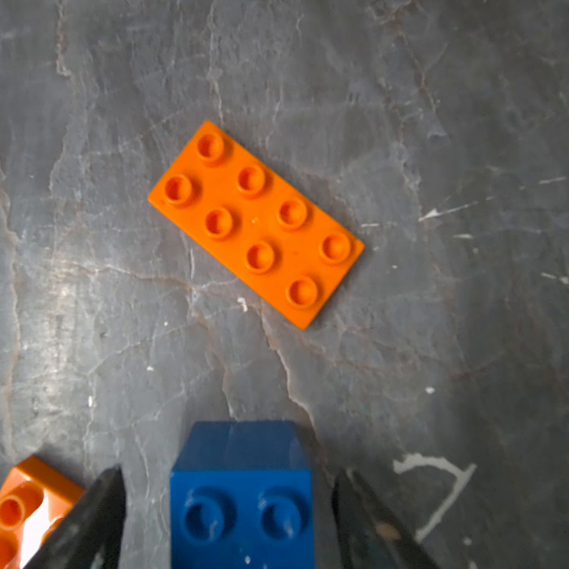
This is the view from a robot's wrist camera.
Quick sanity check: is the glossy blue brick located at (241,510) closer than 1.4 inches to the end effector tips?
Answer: yes
